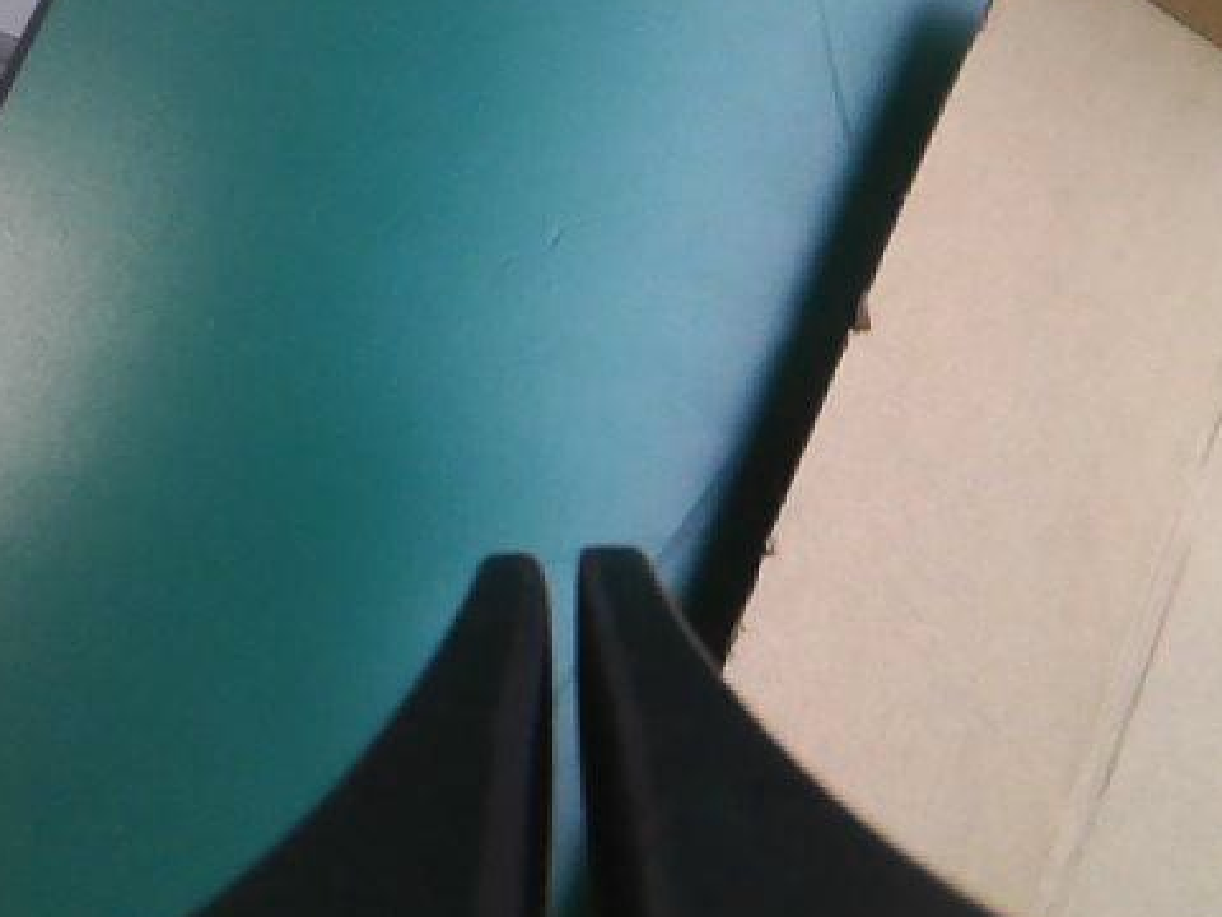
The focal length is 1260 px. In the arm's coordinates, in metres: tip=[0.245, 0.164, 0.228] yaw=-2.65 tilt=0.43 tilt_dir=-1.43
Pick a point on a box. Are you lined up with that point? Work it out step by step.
Box: at (1060, 620)
Going straight down, the gripper lands at: (446, 491)
Offset right in the image ~ 0.140 m
Offset up in the image ~ -0.034 m
Image right, in the arm's axes = (cos(yaw), sin(yaw)) = (cos(-2.65), sin(-2.65)) = (-0.882, -0.472)
Image up, in the arm's axes = (-sin(yaw), cos(yaw)) = (0.472, -0.882)
Move = offset right * image right + offset up * image up = 0.140 * (-0.882, -0.472) + (-0.034) * (0.472, -0.882) = (-0.140, -0.036) m
New position = tip + move = (0.245, 0.164) + (-0.140, -0.036) = (0.105, 0.128) m
Distance to move = sqrt((-0.140)**2 + (-0.036)**2) = 0.145 m
Lined up (within 0.02 m)? 0.145 >= 0.02, so no
